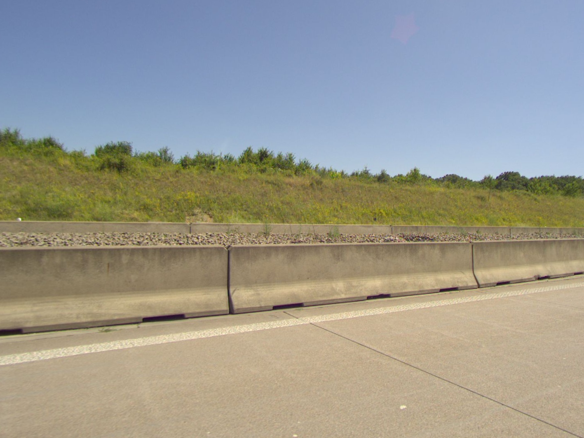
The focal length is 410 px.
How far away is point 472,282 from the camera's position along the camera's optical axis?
9329 millimetres

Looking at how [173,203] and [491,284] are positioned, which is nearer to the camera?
[491,284]

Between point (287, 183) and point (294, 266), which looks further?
point (287, 183)

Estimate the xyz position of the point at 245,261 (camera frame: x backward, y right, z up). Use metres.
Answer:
(-6.56, -0.76, -0.67)

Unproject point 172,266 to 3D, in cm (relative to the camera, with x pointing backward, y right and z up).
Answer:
(-604, -178, -68)

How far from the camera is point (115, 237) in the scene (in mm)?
7192

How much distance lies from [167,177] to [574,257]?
92.9 ft

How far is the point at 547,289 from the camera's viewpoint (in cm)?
872

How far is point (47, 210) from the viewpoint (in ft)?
83.3

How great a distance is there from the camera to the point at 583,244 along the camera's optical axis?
41.9 ft

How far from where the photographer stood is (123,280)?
5.69 meters

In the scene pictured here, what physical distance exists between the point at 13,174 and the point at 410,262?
94.8 ft

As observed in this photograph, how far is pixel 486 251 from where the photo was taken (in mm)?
9826

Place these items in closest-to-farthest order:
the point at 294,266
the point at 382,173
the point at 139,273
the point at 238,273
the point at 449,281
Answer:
the point at 139,273, the point at 238,273, the point at 294,266, the point at 449,281, the point at 382,173

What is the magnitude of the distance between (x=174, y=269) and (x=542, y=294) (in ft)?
23.3

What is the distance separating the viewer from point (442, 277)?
29.1 ft

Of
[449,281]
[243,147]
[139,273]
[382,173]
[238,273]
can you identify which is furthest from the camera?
[243,147]

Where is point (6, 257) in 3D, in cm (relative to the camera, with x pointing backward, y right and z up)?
(-507, -357, -46)

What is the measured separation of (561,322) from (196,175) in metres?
32.0

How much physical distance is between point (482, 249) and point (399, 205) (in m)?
34.5

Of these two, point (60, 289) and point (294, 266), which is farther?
point (294, 266)

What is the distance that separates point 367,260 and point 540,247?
6.39 metres

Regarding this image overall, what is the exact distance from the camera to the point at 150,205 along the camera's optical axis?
1167 inches
